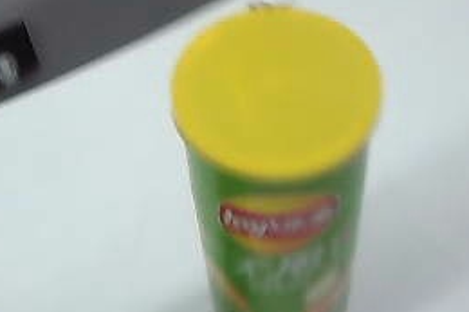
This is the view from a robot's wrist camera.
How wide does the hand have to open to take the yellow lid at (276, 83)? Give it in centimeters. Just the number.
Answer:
7.0
